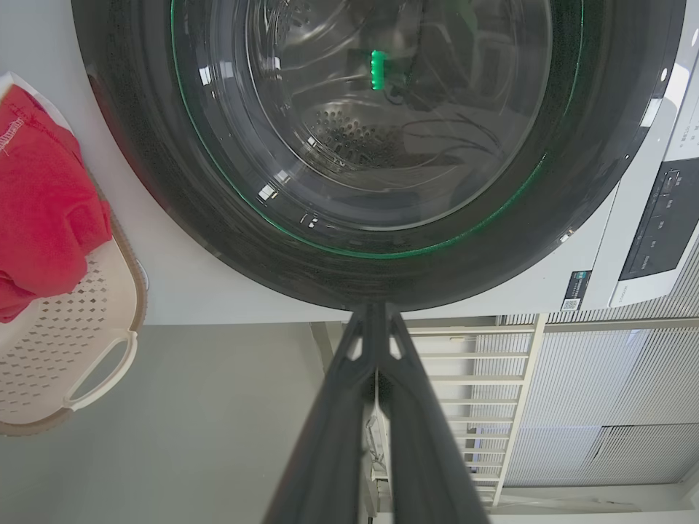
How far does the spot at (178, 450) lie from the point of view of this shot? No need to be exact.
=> Approximately 772 mm
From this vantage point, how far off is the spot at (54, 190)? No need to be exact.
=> Approximately 354 mm
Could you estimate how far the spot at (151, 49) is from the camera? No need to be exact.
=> Approximately 328 mm
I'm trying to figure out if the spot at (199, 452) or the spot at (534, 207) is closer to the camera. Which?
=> The spot at (534, 207)
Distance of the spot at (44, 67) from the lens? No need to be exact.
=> Approximately 382 mm
